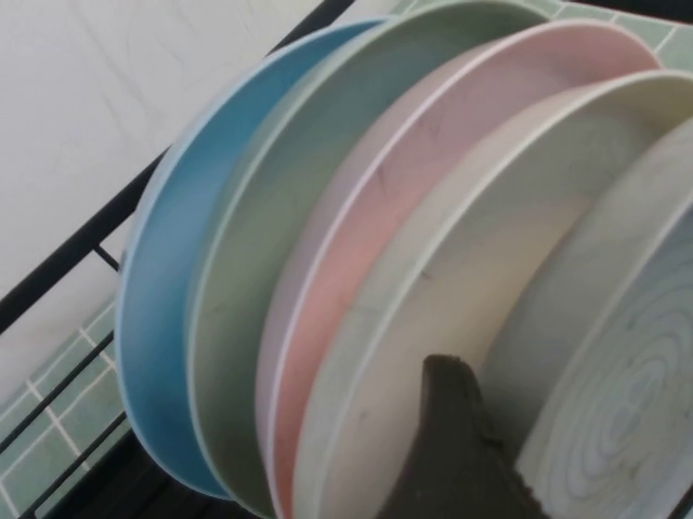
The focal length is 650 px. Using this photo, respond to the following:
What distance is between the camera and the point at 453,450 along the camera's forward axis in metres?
0.08

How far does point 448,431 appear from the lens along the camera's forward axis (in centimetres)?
8.8

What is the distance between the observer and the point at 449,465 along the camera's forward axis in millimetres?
80

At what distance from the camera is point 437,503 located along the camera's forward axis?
0.232ft

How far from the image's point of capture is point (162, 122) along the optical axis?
47.9 cm

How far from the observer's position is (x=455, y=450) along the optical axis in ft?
0.27
